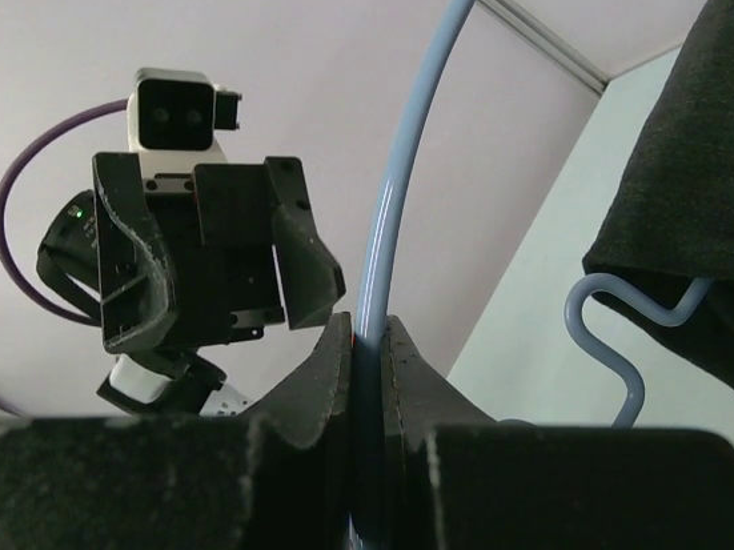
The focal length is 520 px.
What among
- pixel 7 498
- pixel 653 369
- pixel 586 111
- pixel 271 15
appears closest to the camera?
pixel 7 498

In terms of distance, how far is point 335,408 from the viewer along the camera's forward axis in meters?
0.081

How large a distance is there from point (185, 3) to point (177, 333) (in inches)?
29.75

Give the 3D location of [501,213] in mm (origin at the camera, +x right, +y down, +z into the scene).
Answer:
(247, -113, 954)

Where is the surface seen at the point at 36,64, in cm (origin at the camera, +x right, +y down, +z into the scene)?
(-50.7, -32.3, 79.0)

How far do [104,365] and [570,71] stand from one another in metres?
0.968

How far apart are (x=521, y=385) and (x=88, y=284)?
20.51 inches

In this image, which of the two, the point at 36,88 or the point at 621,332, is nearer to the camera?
the point at 621,332

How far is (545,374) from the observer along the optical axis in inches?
25.05

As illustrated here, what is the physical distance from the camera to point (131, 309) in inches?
10.09

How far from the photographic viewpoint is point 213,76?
0.844 meters

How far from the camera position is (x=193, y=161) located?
31.9cm

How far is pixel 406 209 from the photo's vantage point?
3.016 feet

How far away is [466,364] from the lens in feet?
2.758

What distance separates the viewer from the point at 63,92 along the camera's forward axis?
0.799 m

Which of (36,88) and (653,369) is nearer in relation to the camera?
(653,369)

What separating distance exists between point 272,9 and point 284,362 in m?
0.592
